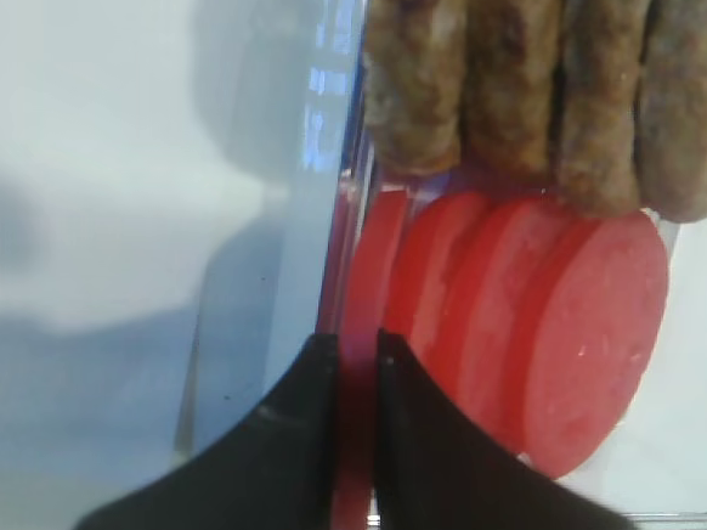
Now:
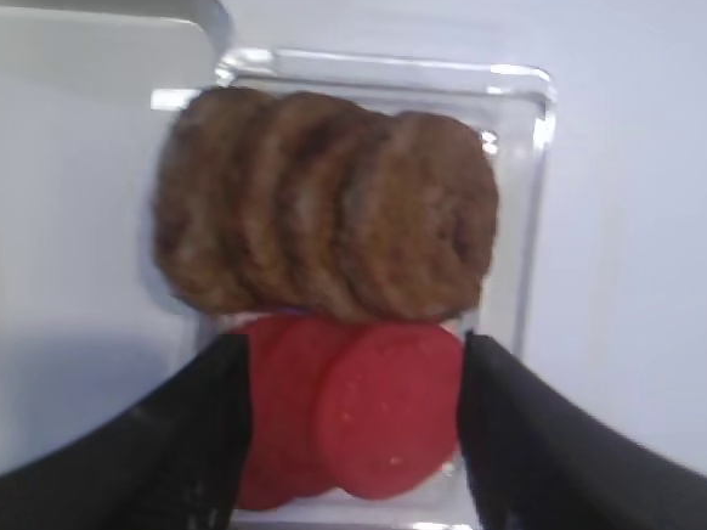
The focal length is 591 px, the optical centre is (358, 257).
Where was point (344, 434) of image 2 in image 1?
[544, 387]
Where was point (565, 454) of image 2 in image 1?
on the gripper
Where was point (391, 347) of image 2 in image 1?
[607, 255]
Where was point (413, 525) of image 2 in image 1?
hidden
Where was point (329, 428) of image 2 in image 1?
[533, 379]
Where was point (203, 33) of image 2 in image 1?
out of view
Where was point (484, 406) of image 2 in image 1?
on the gripper
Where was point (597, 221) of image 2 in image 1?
out of view
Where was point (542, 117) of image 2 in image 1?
out of view
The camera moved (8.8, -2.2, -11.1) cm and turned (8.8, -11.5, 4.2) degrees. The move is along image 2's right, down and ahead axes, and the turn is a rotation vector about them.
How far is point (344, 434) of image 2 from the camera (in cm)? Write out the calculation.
Same point in image 1: (544, 387)
Lens distortion: small
Without the rotation = (544, 387) rotated by (-8.8, 11.5, -4.2) degrees = (713, 483)
Parallax in x = 713 - 344 = 369 px
Pixels from centre = 713 - 358 = 355 px
Depth = (focal length * move right - pixels from centre * move ahead) / parallax = (591 * 8.8 - 355 * (-11.1)) / 369 = (5200.8 - (-3940.5)) / 369 = 9141.3 / 369 = 24.8 cm
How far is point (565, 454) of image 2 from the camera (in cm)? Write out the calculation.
Same point in image 1: it moves with the camera, so can't triangulate
Estimated depth ≈ 7.4 cm
